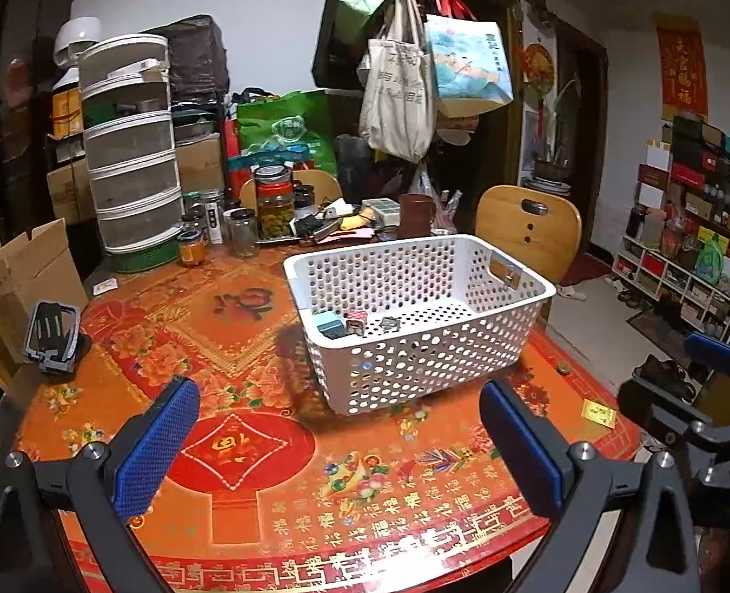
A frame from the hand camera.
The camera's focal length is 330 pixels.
**Question:** The red patterned table at (252,488) vs the teal block at (331,324): is the first one farther from the camera?
**Answer:** No.

**Question:** How far off is the white perforated basket at (506,267) from whoever took this picture in centimetres?
**Answer:** 45.8 centimetres.

**Question:** I'd like the distance from the camera to the stacked white container at (133,158). Report lengths in centimetres.
**Answer:** 58.0 centimetres.

